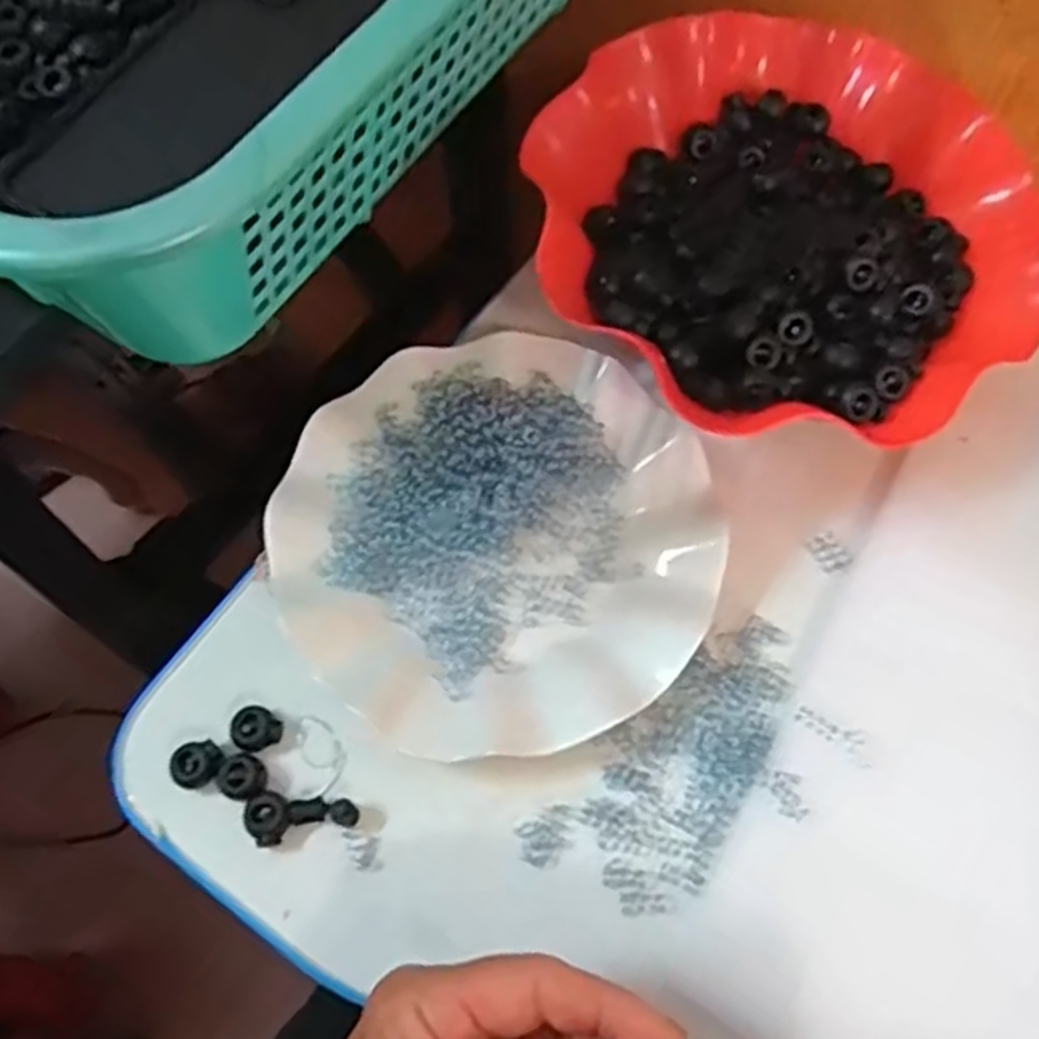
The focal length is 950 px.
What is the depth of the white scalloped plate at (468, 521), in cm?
40.1
